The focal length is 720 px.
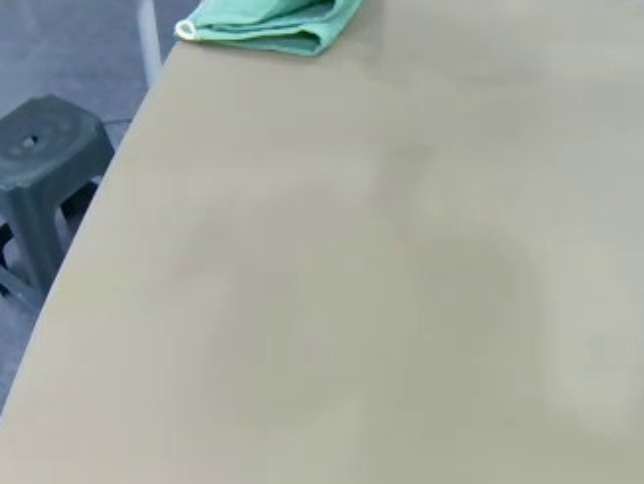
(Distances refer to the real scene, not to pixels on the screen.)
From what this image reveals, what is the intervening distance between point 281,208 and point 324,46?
0.828ft

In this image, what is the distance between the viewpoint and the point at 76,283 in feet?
1.74

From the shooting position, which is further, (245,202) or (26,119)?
(26,119)

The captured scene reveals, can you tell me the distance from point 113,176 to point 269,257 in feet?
0.58

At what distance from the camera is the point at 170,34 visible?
2370 millimetres

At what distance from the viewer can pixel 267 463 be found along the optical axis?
0.42m

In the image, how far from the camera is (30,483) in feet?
1.36

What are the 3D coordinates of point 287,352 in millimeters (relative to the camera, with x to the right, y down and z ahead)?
(-24, 74, 480)

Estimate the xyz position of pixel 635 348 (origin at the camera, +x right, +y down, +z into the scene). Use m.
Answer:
(0.225, 0.073, 0.476)

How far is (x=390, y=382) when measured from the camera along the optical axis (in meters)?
0.46

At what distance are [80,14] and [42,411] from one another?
2.51 meters

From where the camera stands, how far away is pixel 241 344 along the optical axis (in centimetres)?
48.6

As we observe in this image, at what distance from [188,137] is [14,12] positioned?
248.7cm

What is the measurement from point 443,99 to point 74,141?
0.97 m

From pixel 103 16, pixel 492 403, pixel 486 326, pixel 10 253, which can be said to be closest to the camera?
pixel 492 403

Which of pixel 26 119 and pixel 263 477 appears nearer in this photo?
pixel 263 477

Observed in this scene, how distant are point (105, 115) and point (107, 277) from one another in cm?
172.8

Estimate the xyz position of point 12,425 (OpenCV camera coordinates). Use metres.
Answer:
(-0.212, 0.116, 0.444)

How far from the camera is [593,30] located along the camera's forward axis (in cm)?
80.3

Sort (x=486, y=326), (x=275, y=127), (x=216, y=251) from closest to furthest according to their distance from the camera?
(x=486, y=326), (x=216, y=251), (x=275, y=127)

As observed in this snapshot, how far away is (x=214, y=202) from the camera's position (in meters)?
0.58

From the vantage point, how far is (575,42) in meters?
0.78

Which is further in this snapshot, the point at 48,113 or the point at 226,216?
the point at 48,113
